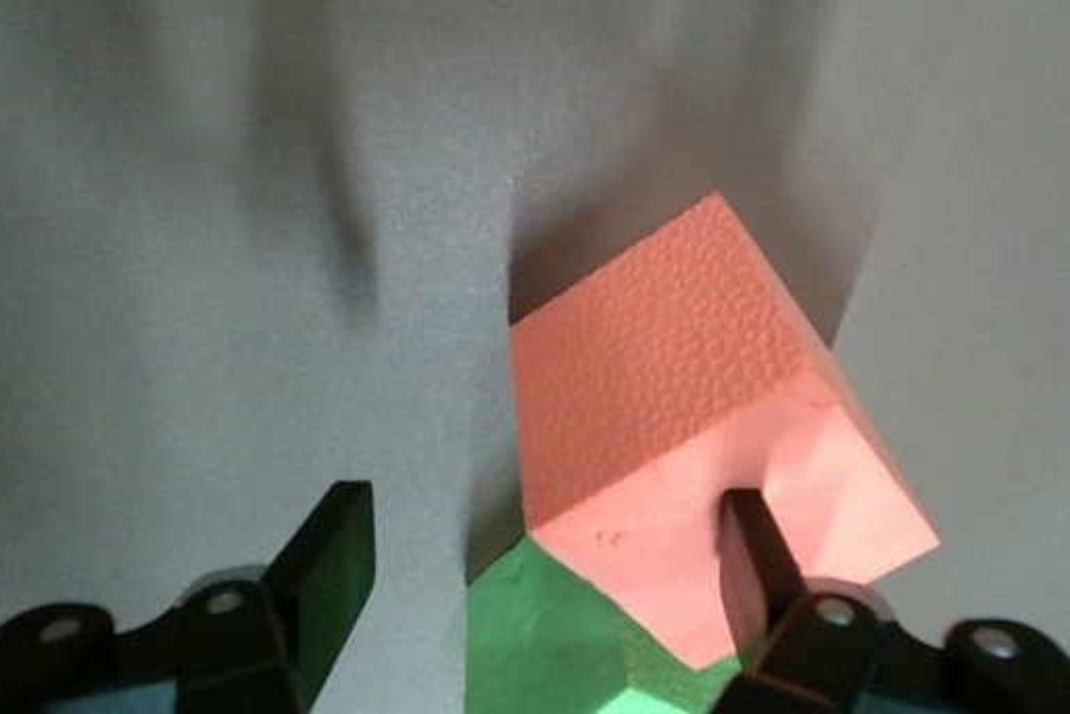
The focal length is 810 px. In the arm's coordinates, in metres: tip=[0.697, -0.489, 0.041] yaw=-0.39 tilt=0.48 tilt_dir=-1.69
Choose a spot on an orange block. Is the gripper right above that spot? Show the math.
Orange block: pixel (676, 376)
Spot straight below the gripper: (529, 394)
Offset right in the picture: about 0.025 m
Offset up in the picture: about 0.041 m
Picture right, in the arm's axes = (cos(yaw), sin(yaw)) = (cos(-0.39), sin(-0.39)) = (0.925, -0.380)
Picture up, in the arm's axes = (-sin(yaw), cos(yaw)) = (0.380, 0.925)
Move = offset right * picture right + offset up * picture up = 0.025 * (0.925, -0.380) + 0.041 * (0.380, 0.925) = (0.039, 0.028) m
Target = tip + move = (0.697, -0.489) + (0.039, 0.028) = (0.736, -0.461) m
Distance to move = sqrt(0.039^2 + 0.028^2) = 0.048 m
Lined up (within 0.02 m)? 0.048 >= 0.02, so no
